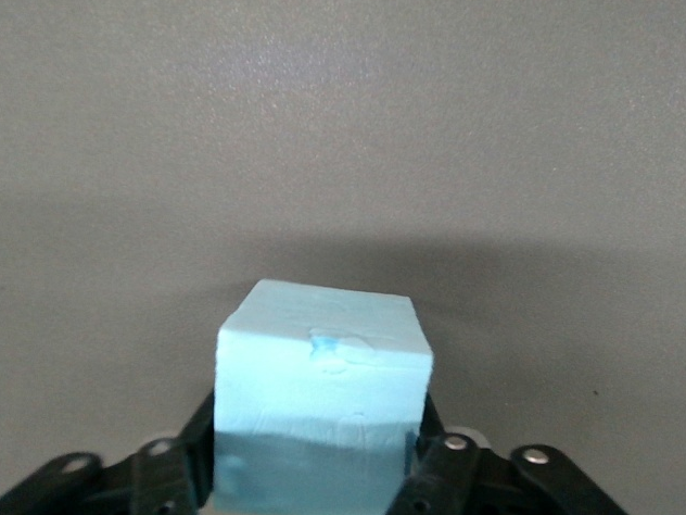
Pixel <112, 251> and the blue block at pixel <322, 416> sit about 0.12 m from each other.
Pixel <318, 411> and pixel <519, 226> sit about 0.10 m from each other.
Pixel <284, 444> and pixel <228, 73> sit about 0.13 m from each other.
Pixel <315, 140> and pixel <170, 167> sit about 0.06 m from each other.
